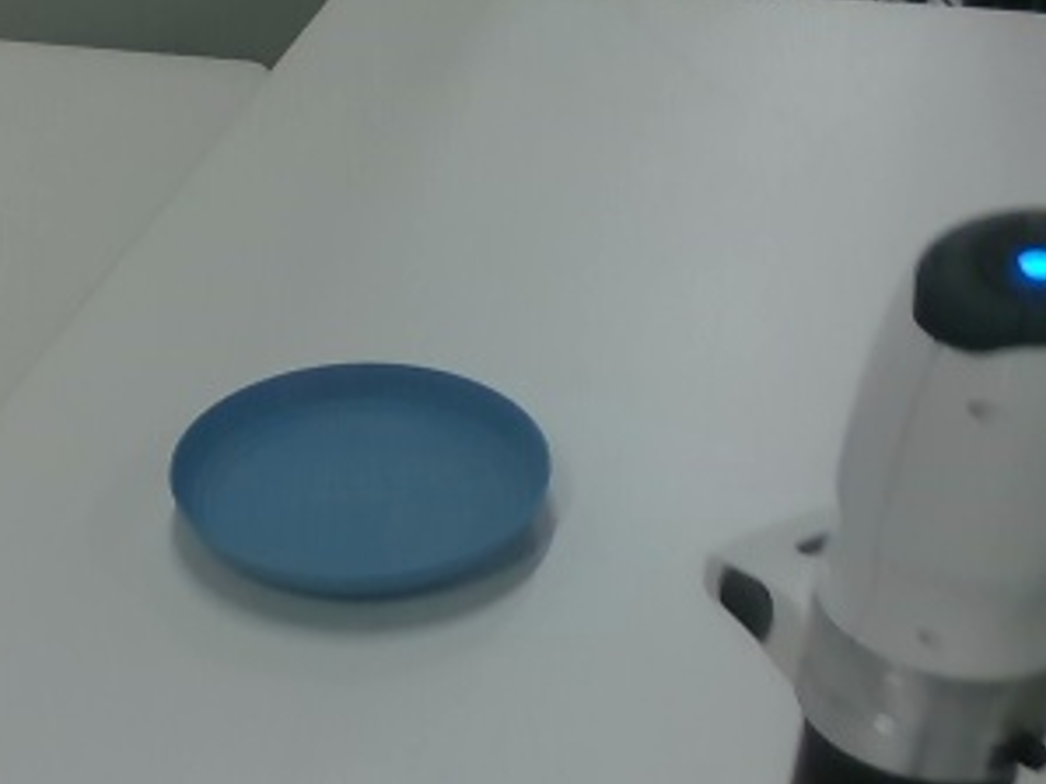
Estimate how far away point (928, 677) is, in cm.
68.2
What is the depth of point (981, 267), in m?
0.632
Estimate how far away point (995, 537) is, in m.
0.641
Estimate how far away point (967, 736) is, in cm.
69.3
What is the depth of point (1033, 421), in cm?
61.7
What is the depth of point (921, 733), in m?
0.696
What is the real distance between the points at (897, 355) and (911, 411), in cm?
1.8
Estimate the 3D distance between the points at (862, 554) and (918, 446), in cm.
5.4
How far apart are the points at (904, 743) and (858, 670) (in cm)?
2.9
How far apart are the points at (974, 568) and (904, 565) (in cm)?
2.2
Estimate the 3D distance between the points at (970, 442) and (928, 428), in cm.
1.3
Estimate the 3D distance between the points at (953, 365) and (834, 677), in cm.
13.0
